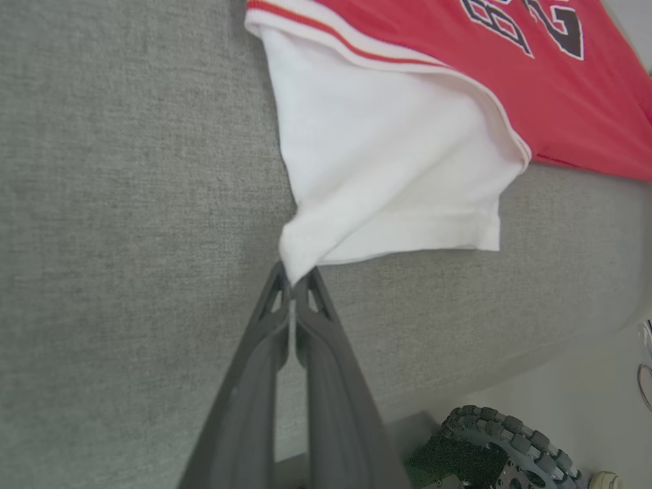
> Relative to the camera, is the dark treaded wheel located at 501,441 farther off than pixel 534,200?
Yes.
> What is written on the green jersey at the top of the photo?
The jersey at the top is red, not green, and it has dark characters with white outlines on it.
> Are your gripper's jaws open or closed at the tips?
Nearly closed, at the white fabric
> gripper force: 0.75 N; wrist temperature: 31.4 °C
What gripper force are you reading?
My gripper force reading is 0.75 N.
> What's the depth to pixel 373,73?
137 mm.
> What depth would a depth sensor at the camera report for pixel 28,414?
83 mm, roughly.
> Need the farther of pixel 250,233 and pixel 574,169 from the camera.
Pixel 574,169 is more distant.
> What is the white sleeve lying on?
A grey fabric surface
